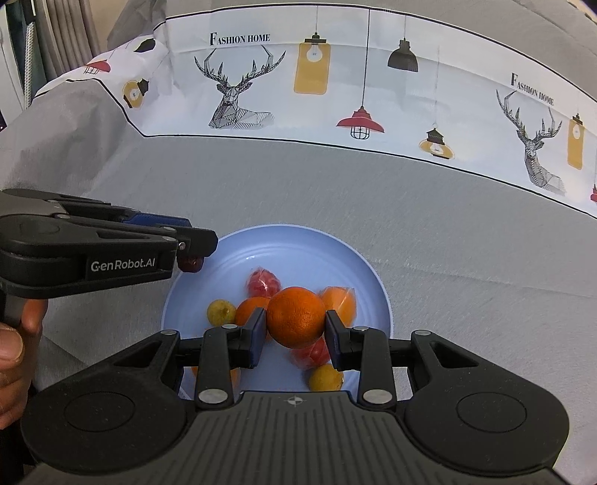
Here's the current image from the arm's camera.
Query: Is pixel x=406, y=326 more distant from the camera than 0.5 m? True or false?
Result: false
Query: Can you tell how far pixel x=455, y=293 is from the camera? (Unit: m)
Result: 0.264
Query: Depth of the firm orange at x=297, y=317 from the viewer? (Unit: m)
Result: 0.132
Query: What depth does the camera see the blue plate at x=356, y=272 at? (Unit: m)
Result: 0.263
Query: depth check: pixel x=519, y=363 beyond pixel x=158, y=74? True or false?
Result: false
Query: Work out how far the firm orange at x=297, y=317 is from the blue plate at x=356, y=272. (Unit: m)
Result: 0.144
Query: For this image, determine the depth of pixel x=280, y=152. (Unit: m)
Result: 0.416
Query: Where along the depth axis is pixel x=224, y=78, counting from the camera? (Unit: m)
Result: 0.486
